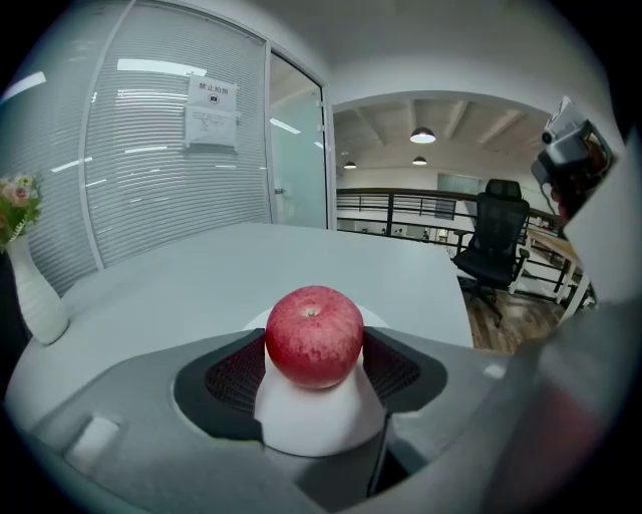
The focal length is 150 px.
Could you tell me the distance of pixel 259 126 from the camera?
860 millimetres

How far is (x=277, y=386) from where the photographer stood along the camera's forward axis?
3.61 inches

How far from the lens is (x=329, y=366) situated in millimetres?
71

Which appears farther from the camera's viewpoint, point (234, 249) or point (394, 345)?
point (234, 249)

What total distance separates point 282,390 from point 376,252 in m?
0.334

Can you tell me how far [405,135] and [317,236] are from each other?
5815 mm

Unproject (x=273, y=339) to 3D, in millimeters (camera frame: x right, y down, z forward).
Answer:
(-27, 50, 80)

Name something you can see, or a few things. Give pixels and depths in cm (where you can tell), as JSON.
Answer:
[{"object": "apple", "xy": [314, 334], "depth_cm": 7.5}, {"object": "plate", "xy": [310, 423]}]

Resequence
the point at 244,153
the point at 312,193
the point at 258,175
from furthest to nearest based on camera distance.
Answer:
the point at 312,193 > the point at 258,175 > the point at 244,153

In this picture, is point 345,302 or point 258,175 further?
point 258,175

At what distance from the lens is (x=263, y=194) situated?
1047mm

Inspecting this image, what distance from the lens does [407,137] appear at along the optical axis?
379.0cm

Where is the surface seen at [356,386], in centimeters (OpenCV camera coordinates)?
(2.8, 9.8, 9.0)

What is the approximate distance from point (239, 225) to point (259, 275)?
0.710m

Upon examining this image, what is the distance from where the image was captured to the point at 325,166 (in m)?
1.727

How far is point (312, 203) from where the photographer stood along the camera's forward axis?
1815mm

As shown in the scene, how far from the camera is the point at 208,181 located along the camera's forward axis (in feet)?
2.306

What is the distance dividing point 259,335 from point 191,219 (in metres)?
0.918
